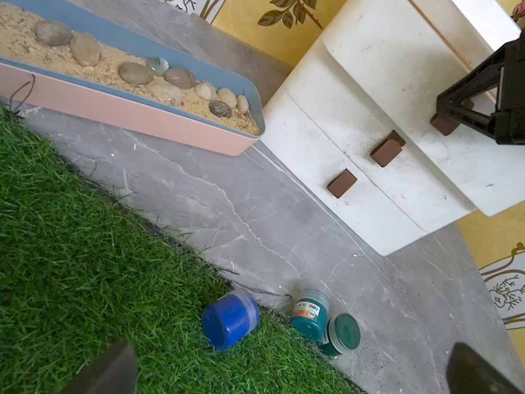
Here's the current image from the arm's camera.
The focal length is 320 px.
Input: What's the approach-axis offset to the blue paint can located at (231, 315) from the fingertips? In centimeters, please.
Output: 10.9 centimeters.
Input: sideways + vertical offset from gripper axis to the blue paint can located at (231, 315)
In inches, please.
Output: Move 1.6 inches to the left and 4.2 inches down.
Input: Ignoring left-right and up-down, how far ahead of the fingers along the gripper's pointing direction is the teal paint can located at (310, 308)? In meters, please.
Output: Still 0.156 meters.
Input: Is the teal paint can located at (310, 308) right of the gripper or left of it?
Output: Right, as far as I can tell.
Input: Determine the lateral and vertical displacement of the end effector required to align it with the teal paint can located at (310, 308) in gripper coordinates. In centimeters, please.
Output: The in-plane displacement from the gripper axis to the teal paint can located at (310, 308) amounts to 2.3 centimeters to the right and 15.0 centimeters down.
